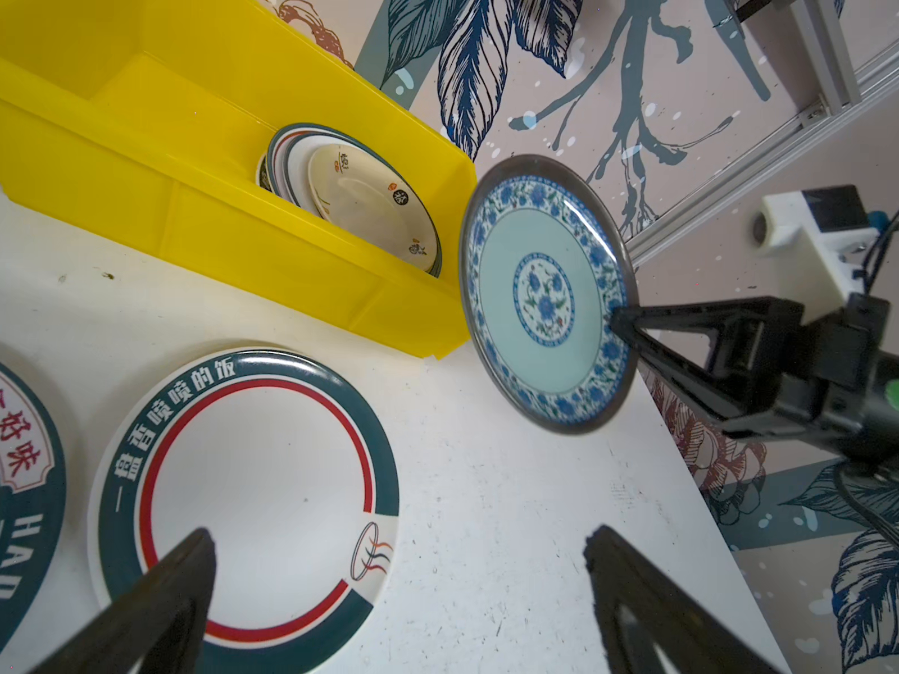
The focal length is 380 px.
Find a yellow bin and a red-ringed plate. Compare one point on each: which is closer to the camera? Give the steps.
Yellow bin: pixel (96, 146), depth ~ 20.8 cm
Red-ringed plate: pixel (245, 496), depth ~ 23.2 cm
Comparison: 20.8 < 23.2
Answer: yellow bin
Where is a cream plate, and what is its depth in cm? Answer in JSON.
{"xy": [364, 198], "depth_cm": 40.3}
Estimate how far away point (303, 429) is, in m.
0.273
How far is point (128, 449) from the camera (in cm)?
20.2
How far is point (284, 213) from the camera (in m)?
0.236
